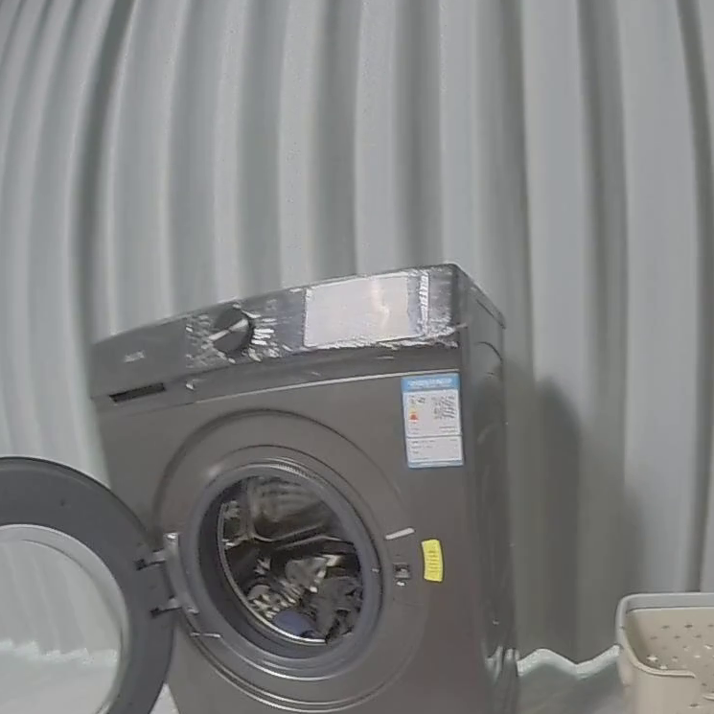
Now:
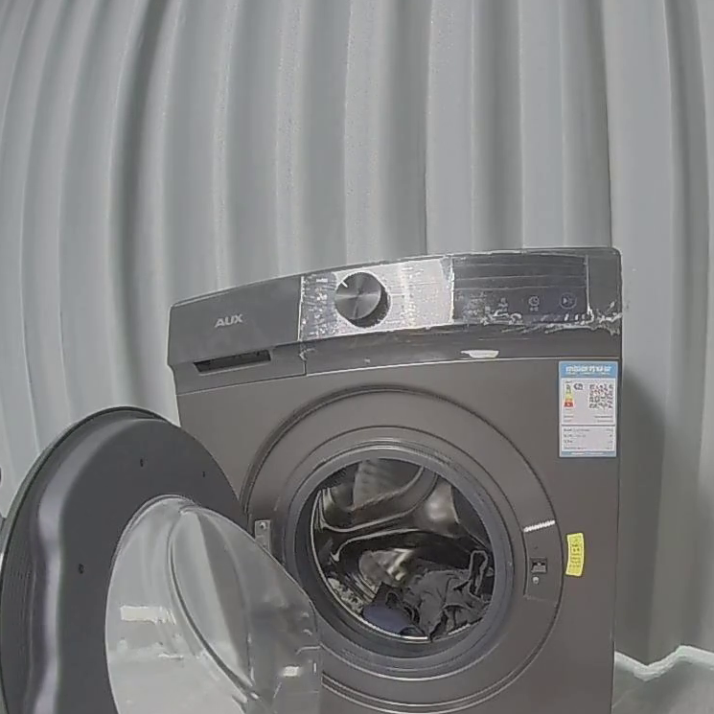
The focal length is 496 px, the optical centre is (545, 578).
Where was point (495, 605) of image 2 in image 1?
[367, 609]
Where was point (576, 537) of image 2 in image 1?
[432, 543]
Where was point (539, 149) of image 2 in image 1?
[452, 167]
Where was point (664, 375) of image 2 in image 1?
[578, 382]
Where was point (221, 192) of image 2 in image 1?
[166, 223]
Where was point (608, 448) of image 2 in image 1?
[453, 457]
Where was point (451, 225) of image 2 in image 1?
[374, 246]
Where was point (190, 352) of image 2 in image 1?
[105, 385]
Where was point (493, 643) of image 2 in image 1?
[370, 645]
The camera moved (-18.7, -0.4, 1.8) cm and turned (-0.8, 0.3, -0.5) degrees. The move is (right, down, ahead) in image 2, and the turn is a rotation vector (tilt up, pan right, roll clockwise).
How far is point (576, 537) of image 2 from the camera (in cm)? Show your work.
Same point in image 1: (432, 543)
Lens distortion: small
With the camera's turn undone = (432, 543) rotated by (0.8, -0.3, 0.5) degrees = (429, 535)
Disparity in x = 429 - 576 = -147 px
Pixels from centre = 429 - 545 = -116 px
Depth = (focal length × move right - pixels from centre × move ahead) / disparity = (496 × (-18.7) - (-116) × 1.8) / (-147) = (-9275.2 - (-208.8)) / (-147) = -9066.4 / (-147) = 61.7 cm
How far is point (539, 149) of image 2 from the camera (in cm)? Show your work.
Same point in image 1: (452, 167)
Lens distortion: too large to triangulate
Depth ≈ 85.9 cm
